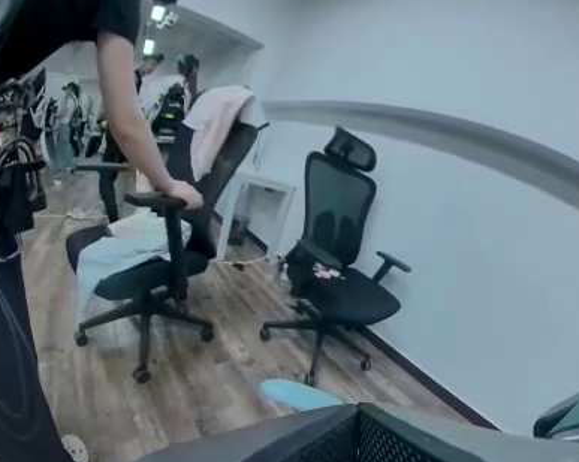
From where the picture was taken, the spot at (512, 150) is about 0.824 m away.
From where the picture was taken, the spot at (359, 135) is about 1.644 m away.
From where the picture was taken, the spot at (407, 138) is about 1.331 m away.
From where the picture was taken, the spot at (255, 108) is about 2.663 m away.
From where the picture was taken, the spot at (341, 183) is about 1.269 m away.
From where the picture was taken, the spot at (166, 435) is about 0.602 m away.
